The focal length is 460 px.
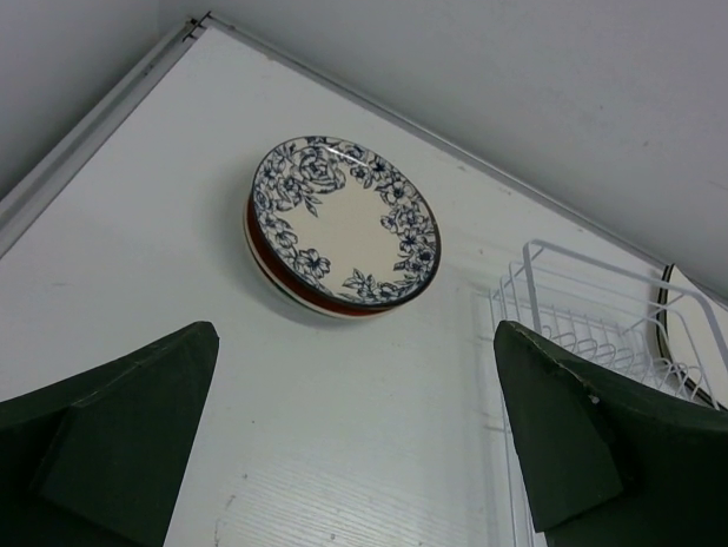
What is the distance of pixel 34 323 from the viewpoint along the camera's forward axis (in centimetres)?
37.8

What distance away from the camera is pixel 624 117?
667 millimetres

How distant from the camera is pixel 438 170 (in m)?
0.662

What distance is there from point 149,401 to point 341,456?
0.348 m

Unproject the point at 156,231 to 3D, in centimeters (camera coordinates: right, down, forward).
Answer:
(-20.5, -4.1, 45.5)

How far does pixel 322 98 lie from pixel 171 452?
596 mm

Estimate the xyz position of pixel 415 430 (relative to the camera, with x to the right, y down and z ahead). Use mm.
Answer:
(52, 159, 462)

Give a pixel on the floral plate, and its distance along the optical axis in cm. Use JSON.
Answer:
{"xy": [345, 219], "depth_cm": 52.7}

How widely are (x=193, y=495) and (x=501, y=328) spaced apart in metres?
0.326

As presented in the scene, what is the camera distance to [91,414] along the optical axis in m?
0.084

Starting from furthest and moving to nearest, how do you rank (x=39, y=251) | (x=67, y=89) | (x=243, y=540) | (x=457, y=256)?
1. (x=457, y=256)
2. (x=67, y=89)
3. (x=39, y=251)
4. (x=243, y=540)

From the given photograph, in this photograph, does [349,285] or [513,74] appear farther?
[513,74]

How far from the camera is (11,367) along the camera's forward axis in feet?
1.175

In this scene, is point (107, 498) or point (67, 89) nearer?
point (107, 498)

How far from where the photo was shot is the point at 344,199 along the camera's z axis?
1.762 feet

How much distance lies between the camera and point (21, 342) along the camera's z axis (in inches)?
14.50

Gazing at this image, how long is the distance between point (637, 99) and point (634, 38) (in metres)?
0.091

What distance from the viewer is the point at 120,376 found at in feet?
0.316
